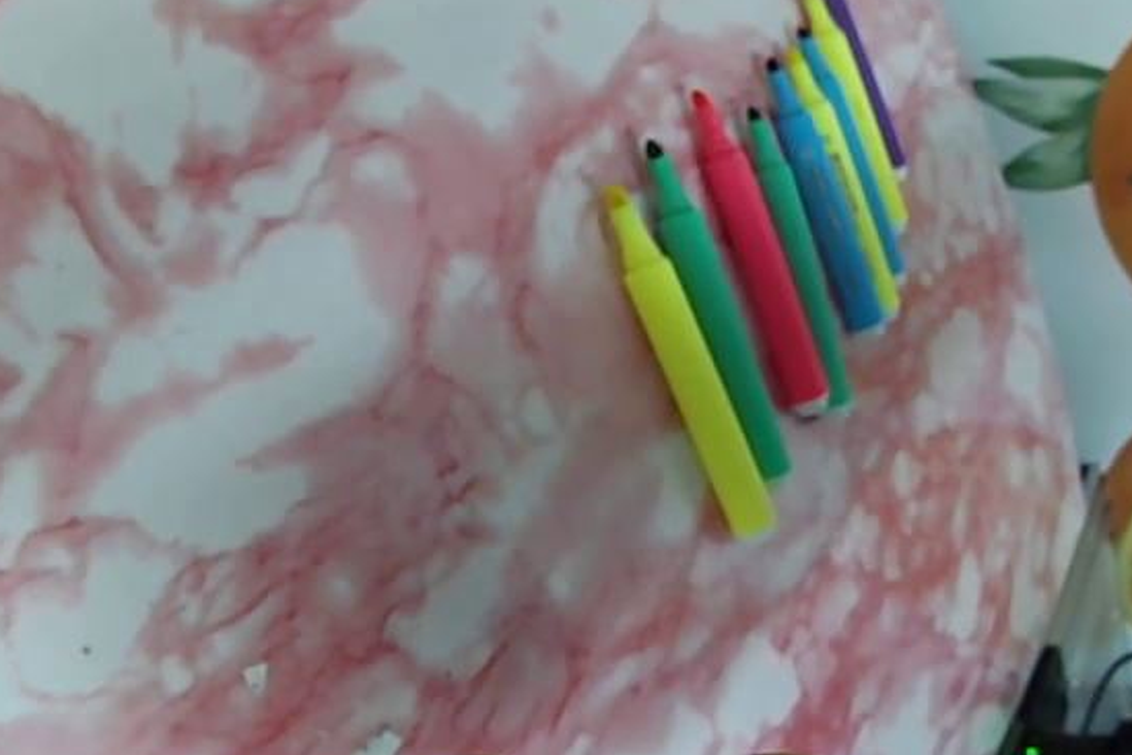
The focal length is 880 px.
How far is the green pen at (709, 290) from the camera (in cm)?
29.2
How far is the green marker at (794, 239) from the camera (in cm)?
33.5
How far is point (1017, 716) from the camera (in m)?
0.470
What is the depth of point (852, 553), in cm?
34.5
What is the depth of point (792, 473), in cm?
32.0
